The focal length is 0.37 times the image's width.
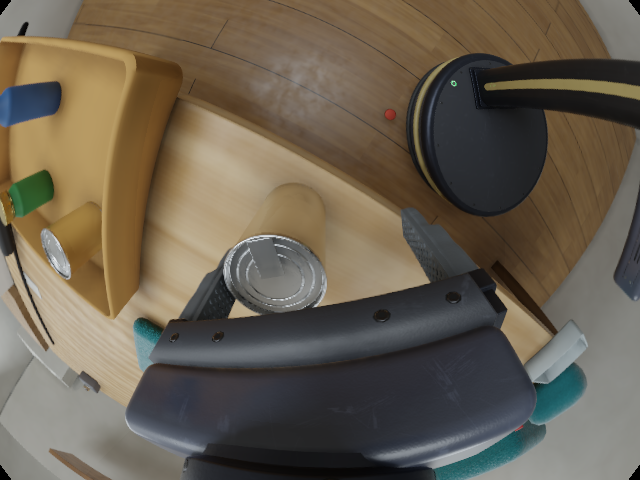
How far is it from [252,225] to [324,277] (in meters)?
0.05

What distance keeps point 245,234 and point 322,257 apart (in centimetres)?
4.4

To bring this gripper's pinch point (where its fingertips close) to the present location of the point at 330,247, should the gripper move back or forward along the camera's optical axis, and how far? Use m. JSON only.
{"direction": "forward", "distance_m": 0.072}

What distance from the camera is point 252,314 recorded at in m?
0.28

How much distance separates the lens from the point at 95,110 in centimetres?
14.5

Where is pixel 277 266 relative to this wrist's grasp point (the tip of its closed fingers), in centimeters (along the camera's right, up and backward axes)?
(-2.2, -1.3, 3.5)

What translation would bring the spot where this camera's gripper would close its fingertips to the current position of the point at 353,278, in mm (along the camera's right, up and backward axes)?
(36, -40, -90)

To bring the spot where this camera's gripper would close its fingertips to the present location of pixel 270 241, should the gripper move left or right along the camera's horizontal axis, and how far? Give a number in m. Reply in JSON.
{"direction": "left", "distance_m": 0.024}

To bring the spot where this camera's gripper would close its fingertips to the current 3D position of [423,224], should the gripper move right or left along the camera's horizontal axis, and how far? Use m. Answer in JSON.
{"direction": "right", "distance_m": 0.056}

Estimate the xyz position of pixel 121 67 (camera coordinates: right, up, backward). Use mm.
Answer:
(-198, 172, -128)

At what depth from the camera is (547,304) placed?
1270mm

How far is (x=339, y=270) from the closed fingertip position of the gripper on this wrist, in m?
0.09

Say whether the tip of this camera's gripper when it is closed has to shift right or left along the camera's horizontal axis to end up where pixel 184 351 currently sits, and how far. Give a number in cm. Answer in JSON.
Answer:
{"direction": "left", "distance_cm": 4.4}

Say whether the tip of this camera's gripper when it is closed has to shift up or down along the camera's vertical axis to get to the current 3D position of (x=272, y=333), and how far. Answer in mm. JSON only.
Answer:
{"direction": "down", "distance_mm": 26}

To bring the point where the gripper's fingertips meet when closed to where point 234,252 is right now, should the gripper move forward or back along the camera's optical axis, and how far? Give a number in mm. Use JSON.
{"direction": "back", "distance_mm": 36}

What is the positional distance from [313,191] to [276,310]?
0.345 feet

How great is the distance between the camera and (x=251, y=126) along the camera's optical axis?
193 millimetres

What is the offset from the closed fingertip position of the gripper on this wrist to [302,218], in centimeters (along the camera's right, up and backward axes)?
(-1.0, 1.3, 1.7)

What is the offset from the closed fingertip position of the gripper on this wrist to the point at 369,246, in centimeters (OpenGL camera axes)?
(4.9, -0.6, -7.1)

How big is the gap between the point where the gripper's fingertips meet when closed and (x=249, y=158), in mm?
98
